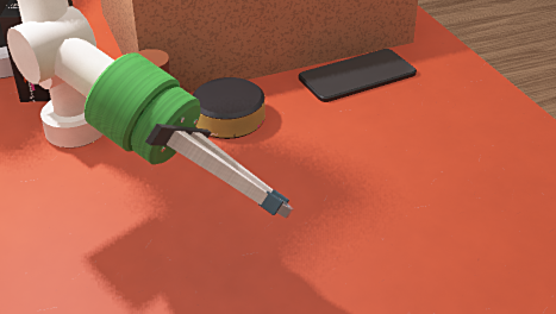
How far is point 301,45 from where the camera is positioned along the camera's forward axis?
0.929m

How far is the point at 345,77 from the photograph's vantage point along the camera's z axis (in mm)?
914

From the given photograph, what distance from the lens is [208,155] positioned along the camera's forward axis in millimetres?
585

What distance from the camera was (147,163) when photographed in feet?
2.601

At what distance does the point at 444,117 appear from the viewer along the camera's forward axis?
2.817 feet

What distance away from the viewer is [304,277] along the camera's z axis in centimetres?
66.2

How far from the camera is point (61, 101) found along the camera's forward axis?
0.790m

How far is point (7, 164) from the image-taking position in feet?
2.601
